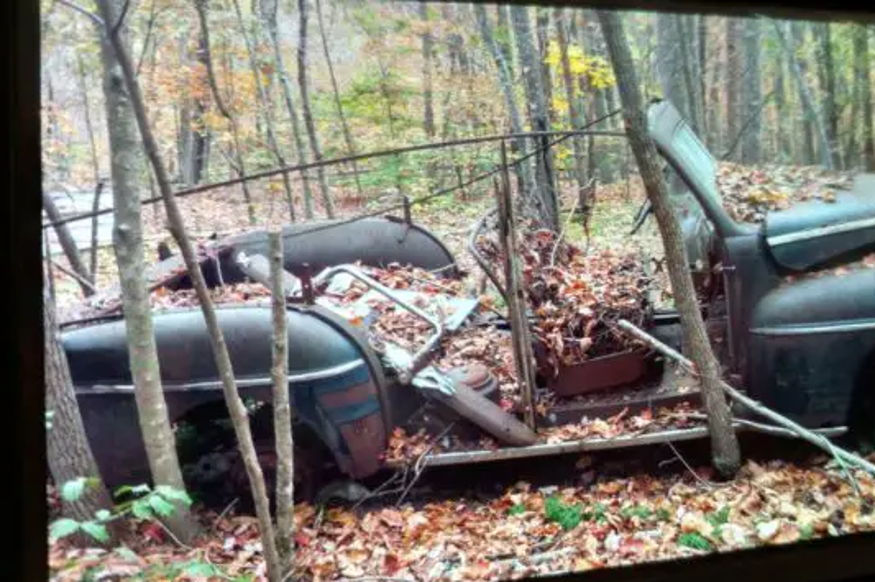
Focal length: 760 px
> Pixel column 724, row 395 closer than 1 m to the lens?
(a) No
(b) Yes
a
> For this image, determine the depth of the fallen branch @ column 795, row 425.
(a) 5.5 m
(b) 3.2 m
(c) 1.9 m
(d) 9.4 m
b
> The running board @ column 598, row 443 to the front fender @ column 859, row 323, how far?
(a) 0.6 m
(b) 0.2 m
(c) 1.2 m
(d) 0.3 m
c
